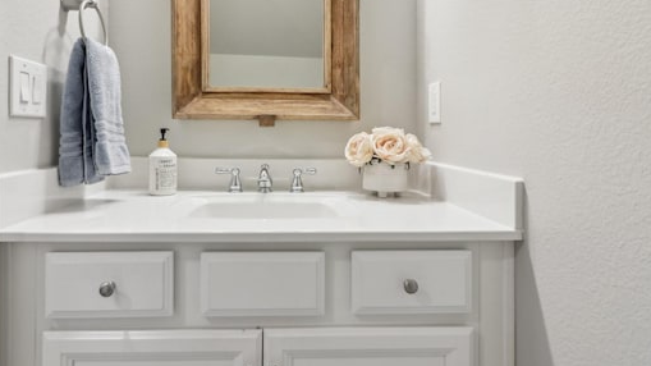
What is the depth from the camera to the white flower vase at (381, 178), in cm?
107.6
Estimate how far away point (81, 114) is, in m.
0.919
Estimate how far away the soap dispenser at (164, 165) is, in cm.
110.6
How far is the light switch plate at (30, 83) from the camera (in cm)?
80.3
